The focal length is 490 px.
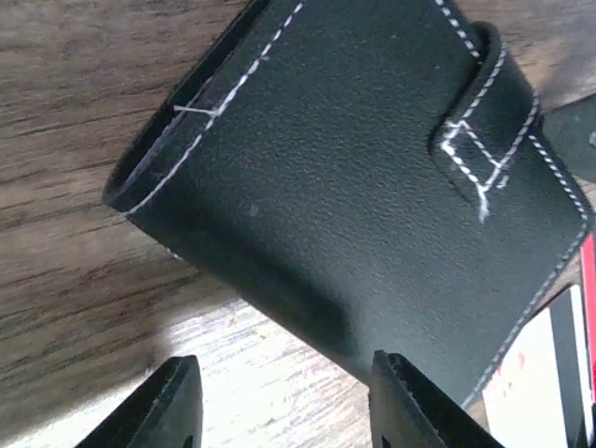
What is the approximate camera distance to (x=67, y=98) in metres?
0.081

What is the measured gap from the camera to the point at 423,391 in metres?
0.075

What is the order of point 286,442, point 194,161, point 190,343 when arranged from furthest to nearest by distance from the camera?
point 286,442 → point 190,343 → point 194,161

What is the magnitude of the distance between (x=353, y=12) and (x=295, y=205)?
0.035m

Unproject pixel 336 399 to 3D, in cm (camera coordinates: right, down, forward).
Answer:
(1.0, 4.7, 13.1)

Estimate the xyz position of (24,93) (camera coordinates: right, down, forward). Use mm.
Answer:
(-45, -22, 78)

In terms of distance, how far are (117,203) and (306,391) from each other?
0.075m

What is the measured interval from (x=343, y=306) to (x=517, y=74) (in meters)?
0.064

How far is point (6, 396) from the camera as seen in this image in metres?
0.087

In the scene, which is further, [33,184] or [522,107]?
[522,107]

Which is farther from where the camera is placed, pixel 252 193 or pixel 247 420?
pixel 247 420

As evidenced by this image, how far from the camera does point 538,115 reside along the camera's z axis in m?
0.112

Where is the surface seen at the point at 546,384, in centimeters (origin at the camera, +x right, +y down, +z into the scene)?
(9.3, 6.0, 18.5)

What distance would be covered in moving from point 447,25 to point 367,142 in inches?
1.16

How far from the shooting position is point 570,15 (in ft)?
0.475

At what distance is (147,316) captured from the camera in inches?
3.86

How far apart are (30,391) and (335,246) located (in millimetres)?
63

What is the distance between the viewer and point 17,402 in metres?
0.089

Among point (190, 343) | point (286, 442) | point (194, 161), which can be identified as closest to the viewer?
point (194, 161)

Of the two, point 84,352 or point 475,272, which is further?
point 475,272

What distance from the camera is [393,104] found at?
0.092 m

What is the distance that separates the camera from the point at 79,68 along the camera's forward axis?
0.266 feet

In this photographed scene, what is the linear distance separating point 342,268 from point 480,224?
3.7 centimetres
